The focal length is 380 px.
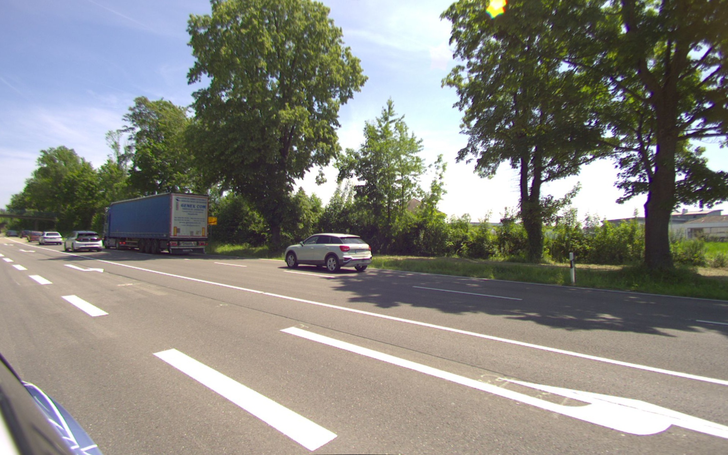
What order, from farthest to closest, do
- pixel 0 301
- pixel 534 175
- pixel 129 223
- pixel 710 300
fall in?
pixel 129 223, pixel 534 175, pixel 710 300, pixel 0 301

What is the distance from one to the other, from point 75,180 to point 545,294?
92156mm

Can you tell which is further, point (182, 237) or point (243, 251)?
point (243, 251)

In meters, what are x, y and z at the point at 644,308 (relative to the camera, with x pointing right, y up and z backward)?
(5.79, -1.62, -7.65)

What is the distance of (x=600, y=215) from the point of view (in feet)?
80.1

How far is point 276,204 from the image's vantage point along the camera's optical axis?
26.6 metres

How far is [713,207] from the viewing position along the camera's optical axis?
13049 millimetres

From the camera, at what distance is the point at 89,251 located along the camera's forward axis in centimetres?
2623

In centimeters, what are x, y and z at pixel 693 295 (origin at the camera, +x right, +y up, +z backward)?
(885, -178, -999)

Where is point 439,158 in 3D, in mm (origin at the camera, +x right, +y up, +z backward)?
(5489, 4434, -25504)

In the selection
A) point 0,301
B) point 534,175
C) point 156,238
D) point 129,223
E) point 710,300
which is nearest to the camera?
point 0,301

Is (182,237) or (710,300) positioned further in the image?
(182,237)

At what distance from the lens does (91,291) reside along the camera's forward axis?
379 inches

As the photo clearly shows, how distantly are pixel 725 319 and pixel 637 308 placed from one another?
137 cm

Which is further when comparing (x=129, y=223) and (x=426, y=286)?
(x=129, y=223)

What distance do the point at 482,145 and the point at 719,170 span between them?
32.3 feet

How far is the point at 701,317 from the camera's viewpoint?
21.9ft

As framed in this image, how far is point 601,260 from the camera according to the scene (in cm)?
2277

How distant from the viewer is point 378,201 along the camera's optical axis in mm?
26796

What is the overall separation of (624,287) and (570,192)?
10.8 metres

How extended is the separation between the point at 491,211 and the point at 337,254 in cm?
1553

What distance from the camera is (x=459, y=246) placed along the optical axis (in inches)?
1070

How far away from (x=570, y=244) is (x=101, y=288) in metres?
24.9
